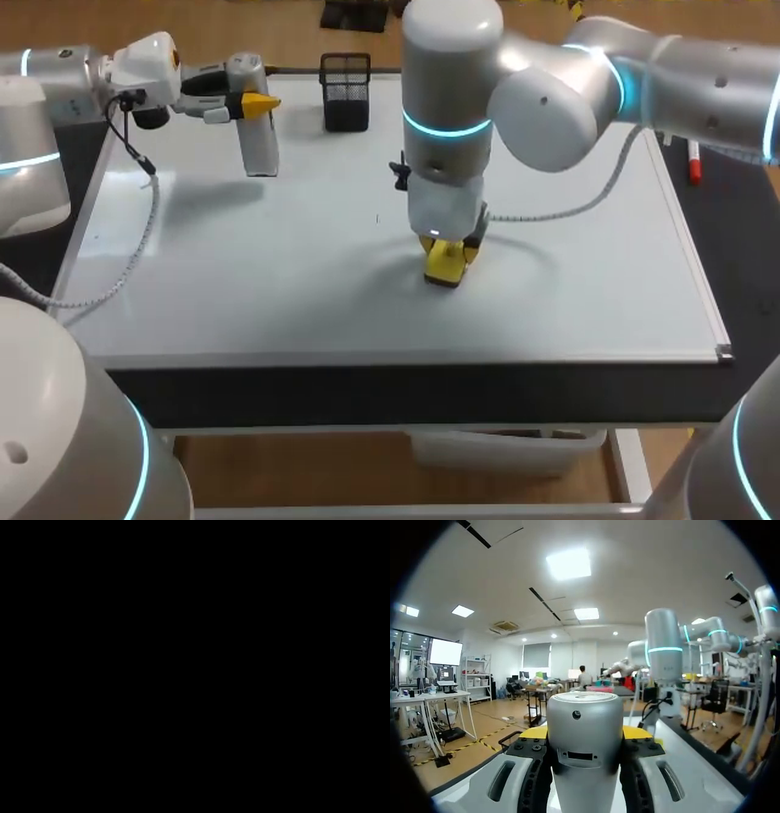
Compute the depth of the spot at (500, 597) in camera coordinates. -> Approximately 1.96 metres
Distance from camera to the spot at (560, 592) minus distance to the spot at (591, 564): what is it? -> Approximately 0.73 metres
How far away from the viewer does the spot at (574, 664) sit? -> Approximately 5.19 metres
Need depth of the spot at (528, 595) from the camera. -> Approximately 2.15 metres
